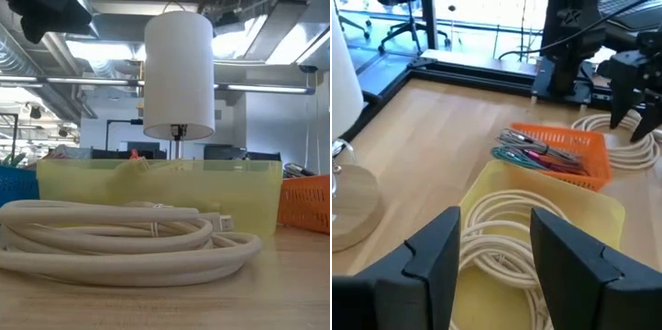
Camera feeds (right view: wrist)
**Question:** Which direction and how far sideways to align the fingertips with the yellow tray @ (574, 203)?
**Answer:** The horizontal offset in the image from the tool tip to the yellow tray @ (574, 203) is 13.3 cm to the right.

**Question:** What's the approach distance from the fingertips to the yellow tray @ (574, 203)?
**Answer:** Looking down the gripper's axis, the fingertips are behind the yellow tray @ (574, 203) by 26.0 cm.

